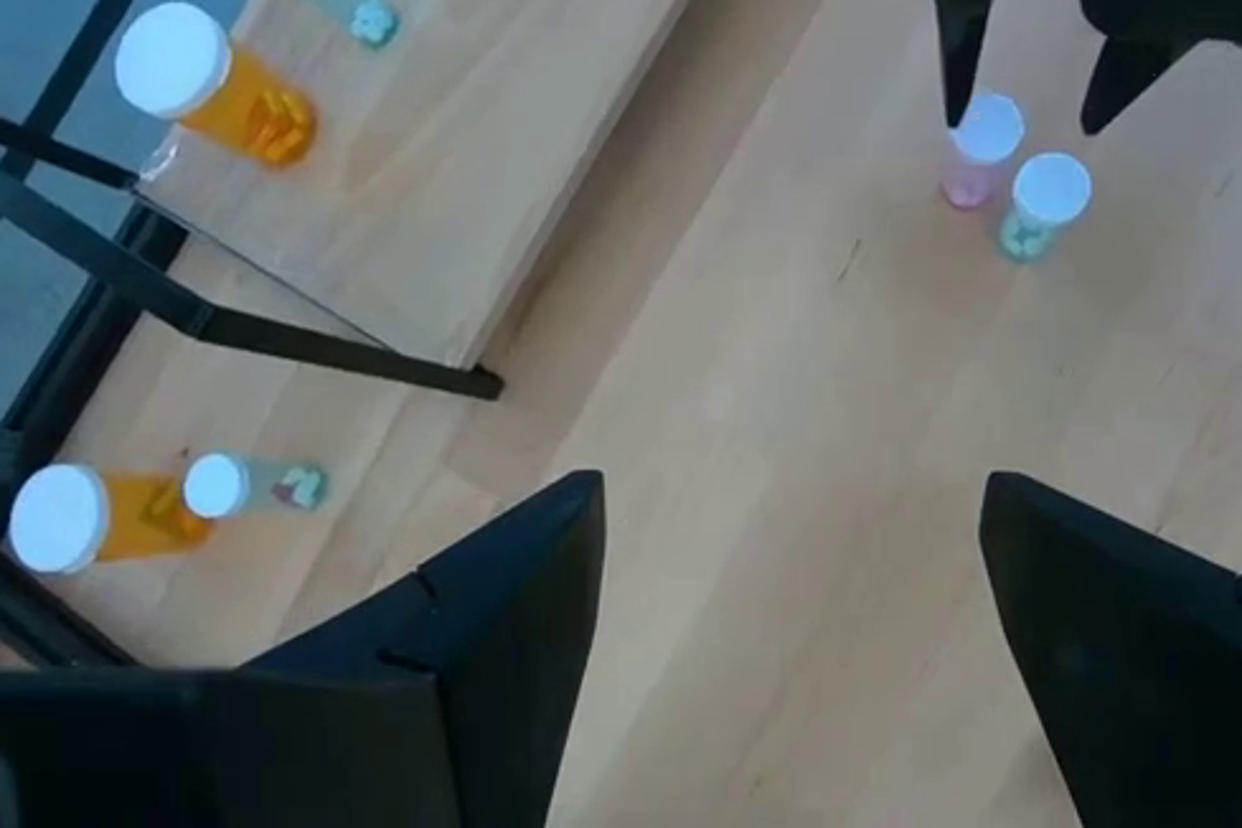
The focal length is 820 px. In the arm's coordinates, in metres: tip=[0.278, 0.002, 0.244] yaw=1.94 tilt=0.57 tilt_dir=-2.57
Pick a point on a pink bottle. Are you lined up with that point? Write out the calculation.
Pink bottle: at (989, 138)
Spot straight below the gripper: (818, 545)
Error right in the picture ~ 0.069 m
Error up in the picture ~ 0.147 m
Picture right, in the arm's axes = (cos(yaw), sin(yaw)) = (cos(1.94), sin(1.94)) = (-0.361, 0.933)
Picture up, in the arm's axes = (-sin(yaw), cos(yaw)) = (-0.933, -0.361)
Move = error right * picture right + error up * picture up = 0.069 * (-0.361, 0.933) + 0.147 * (-0.933, -0.361) = (-0.162, 0.011) m
Target = tip + move = (0.278, 0.002) + (-0.162, 0.011) = (0.116, 0.013) m
Length of the move = sqrt((-0.162)**2 + 0.011**2) = 0.162 m
Lined up (within 0.02 m)? 0.162 >= 0.02, so no
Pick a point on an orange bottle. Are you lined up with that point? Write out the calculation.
Orange bottle: at (191, 80)
Spot straight below the gripper: (818, 545)
Error right in the picture ~ -0.234 m
Error up in the picture ~ 0.175 m
Picture right, in the arm's axes = (cos(yaw), sin(yaw)) = (cos(1.94), sin(1.94)) = (-0.361, 0.933)
Picture up, in the arm's axes = (-sin(yaw), cos(yaw)) = (-0.933, -0.361)
Move = error right * picture right + error up * picture up = -0.234 * (-0.361, 0.933) + 0.175 * (-0.933, -0.361) = (-0.079, -0.281) m
Target = tip + move = (0.278, 0.002) + (-0.079, -0.281) = (0.199, -0.279) m
Length of the move = sqrt((-0.079)**2 + (-0.281)**2) = 0.292 m
Lined up (within 0.02 m)? 0.292 >= 0.02, so no
